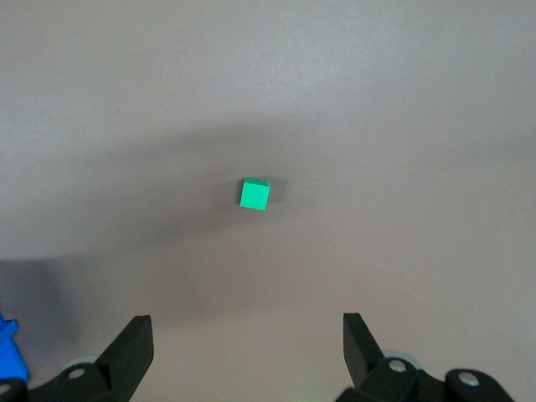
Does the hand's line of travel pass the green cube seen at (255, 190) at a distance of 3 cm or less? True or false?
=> False.
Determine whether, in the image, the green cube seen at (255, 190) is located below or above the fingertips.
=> In the image, the green cube seen at (255, 190) is above the fingertips.
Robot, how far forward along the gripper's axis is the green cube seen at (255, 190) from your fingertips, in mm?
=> The green cube seen at (255, 190) is 298 mm ahead.
